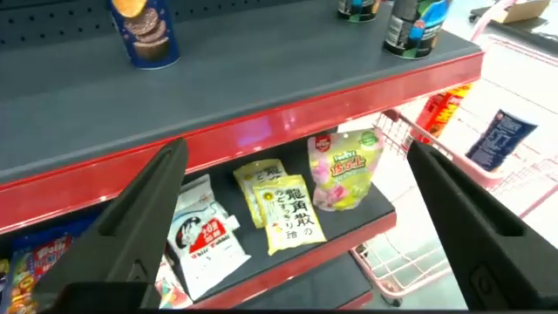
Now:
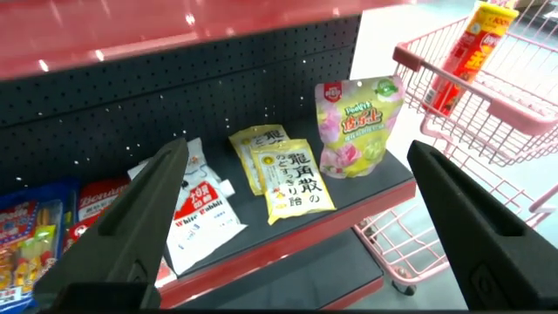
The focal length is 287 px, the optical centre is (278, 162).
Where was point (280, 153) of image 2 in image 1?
[278, 189]
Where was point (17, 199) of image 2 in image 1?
[54, 233]
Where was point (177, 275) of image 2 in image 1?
[193, 300]
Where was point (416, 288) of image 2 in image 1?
[402, 300]
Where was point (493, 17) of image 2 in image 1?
hidden
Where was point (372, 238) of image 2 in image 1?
[363, 255]
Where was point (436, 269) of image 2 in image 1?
[420, 283]
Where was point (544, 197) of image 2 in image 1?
hidden
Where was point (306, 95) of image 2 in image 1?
hidden
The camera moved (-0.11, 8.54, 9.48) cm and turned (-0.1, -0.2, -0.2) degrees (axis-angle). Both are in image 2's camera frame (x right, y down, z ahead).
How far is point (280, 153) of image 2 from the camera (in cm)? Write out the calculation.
Same point in image 1: (278, 189)
Lens distortion: small
Corrected for the turn = (278, 189) rotated by (0.1, 0.2, 0.2) degrees = (279, 188)
Shift in y = 188 − 153 = 35 px
Pixels from centre = 188 − 162 = 26 px
Depth = (focal length × move down − pixels from centre × move ahead) / shift = (287 × 8.54 − 26 × 9.48) / 35 = (2450.98 − 246.48) / 35 = 2204.5 / 35 = 63.0 cm
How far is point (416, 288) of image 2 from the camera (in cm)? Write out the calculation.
Same point in image 1: (402, 300)
Lens distortion: small
Corrected for the turn = (402, 300) rotated by (0.1, 0.2, 0.2) degrees = (403, 300)
Shift in x = 403 − 416 = -13 px
Pixels from centre = 403 − 278 = 125 px
Depth = (focal length × move right − pixels from centre × move ahead) / shift = (287 × (-0.11) − 125 × 9.48) / (-13) = (-31.57 − 1185) / (-13) = -1216.57 / (-13) = 93.6 cm
